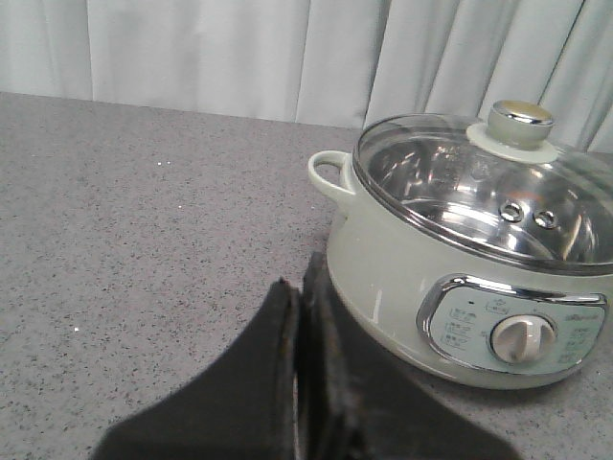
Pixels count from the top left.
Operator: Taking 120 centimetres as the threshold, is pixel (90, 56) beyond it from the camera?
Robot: no
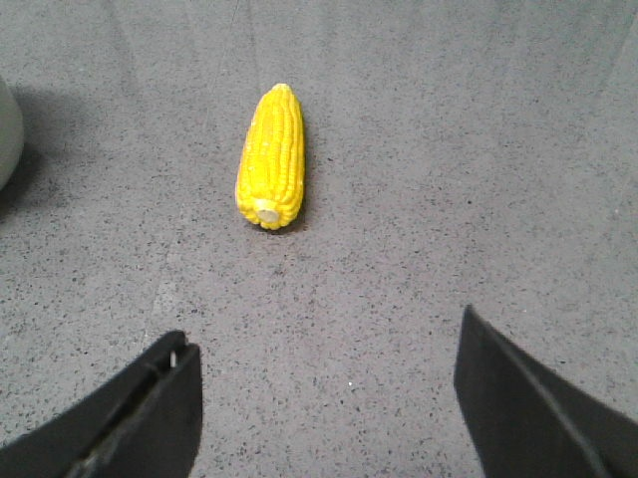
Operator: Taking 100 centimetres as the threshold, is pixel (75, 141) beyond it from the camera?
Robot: no
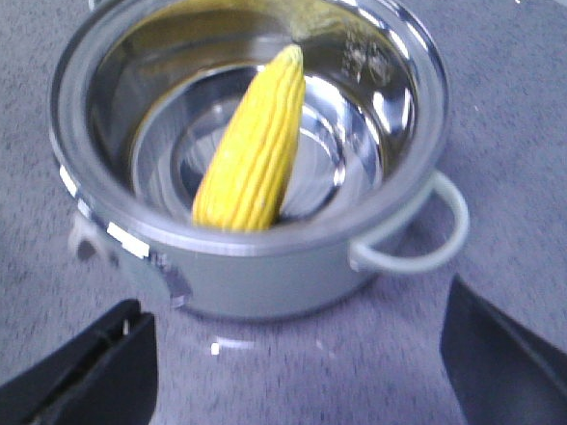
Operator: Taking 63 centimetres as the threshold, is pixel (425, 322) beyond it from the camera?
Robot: no
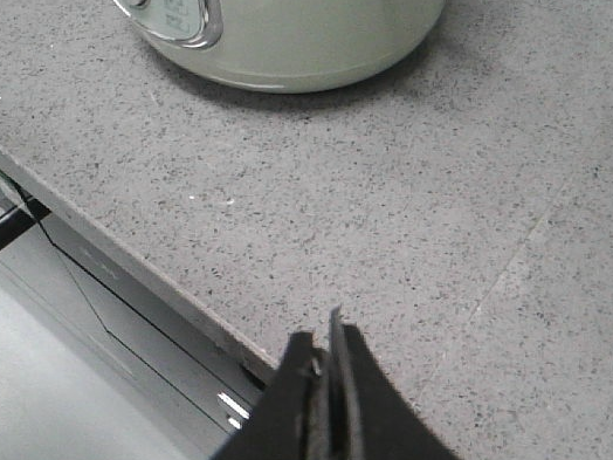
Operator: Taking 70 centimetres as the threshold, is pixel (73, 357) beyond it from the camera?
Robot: yes
